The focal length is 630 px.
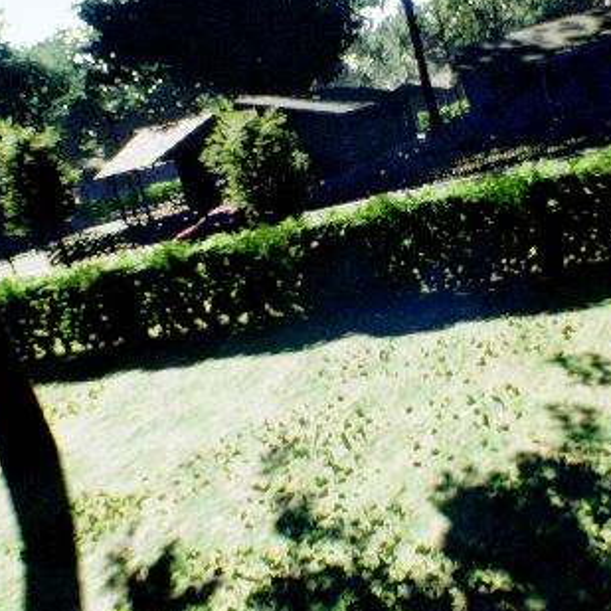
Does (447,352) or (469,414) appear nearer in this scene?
(469,414)

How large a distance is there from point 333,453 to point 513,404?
245 cm

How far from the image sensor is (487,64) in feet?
122

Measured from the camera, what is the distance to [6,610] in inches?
311

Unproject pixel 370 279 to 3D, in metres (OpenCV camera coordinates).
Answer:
(1.44, -0.58, 13.52)

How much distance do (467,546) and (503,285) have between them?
24.7 ft

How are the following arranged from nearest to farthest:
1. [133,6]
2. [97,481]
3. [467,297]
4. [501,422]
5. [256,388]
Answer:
1. [501,422]
2. [97,481]
3. [256,388]
4. [467,297]
5. [133,6]

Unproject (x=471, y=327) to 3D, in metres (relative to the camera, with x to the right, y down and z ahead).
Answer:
(3.01, 0.37, 11.23)

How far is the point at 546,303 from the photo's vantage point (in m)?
11.2

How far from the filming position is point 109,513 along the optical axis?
9.10 meters

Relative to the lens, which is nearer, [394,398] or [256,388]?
[394,398]

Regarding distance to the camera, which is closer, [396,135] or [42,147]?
[42,147]

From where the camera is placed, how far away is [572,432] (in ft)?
24.0

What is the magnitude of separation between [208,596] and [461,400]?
3968 millimetres

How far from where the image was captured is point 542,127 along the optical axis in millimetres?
41166

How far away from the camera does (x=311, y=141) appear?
116ft

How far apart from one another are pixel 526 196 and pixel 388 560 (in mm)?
8211

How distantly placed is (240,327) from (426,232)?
5482mm

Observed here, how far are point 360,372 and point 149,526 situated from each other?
3892 mm

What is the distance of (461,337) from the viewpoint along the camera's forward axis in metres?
10.9

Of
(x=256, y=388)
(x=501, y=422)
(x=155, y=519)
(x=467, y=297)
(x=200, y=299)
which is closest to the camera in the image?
(x=501, y=422)

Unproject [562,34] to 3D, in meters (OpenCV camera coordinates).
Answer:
(16.20, -17.03, 36.31)

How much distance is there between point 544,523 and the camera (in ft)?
20.1
